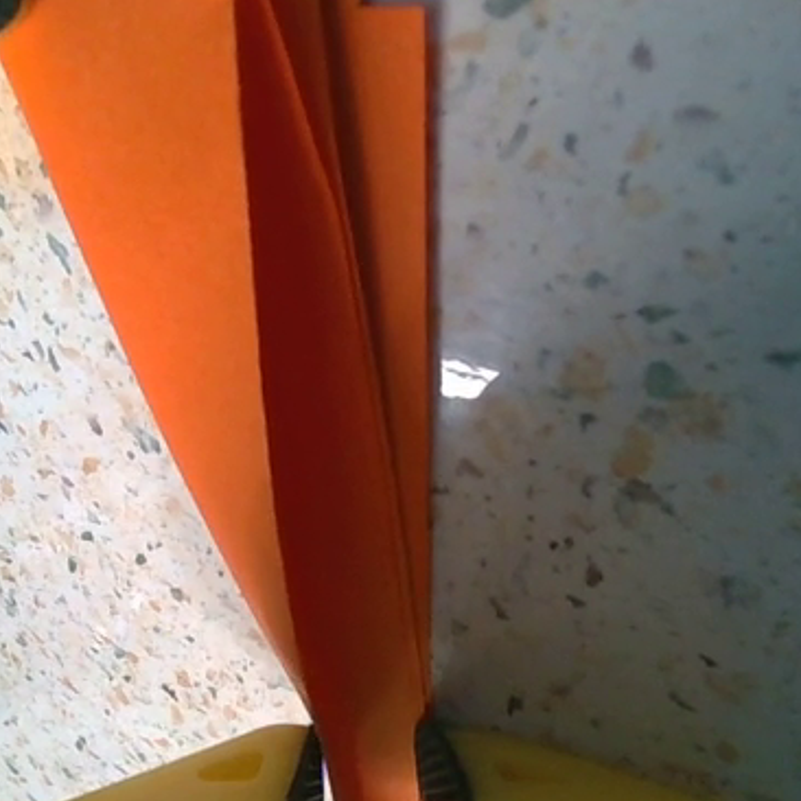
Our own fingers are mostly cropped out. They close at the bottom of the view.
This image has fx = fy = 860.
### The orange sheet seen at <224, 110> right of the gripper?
No

